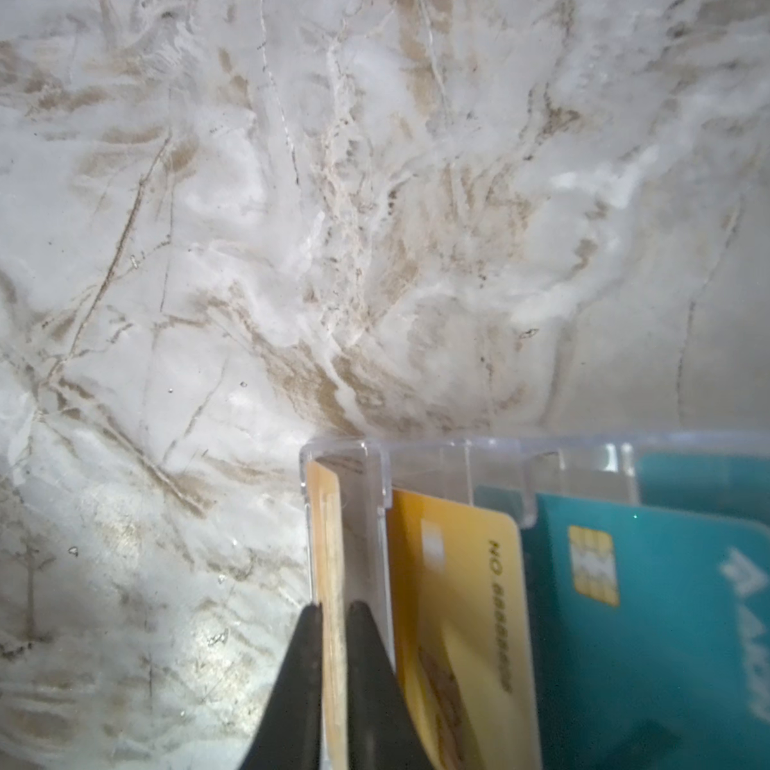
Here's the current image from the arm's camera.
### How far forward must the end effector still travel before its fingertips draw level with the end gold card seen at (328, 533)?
4.6 cm

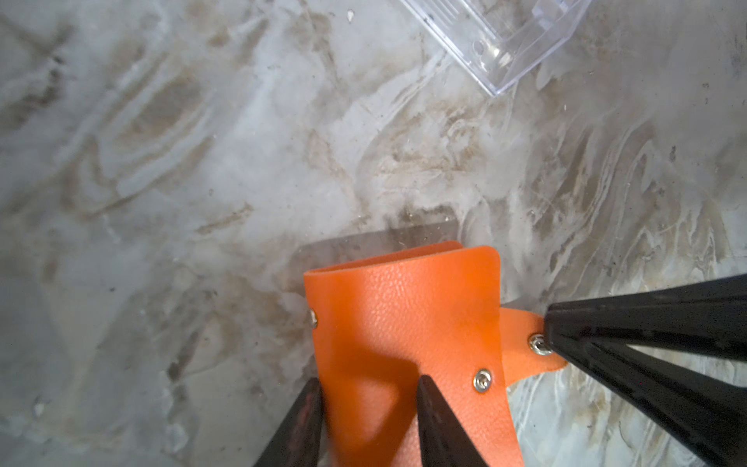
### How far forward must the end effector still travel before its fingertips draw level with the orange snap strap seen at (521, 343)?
2.2 cm

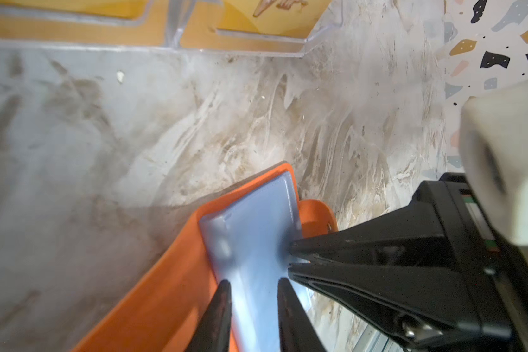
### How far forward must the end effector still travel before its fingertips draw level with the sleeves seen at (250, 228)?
3.1 cm

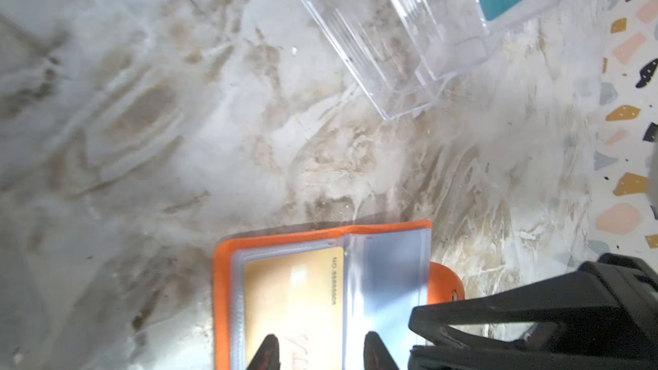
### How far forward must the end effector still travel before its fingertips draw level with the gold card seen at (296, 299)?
3.6 cm

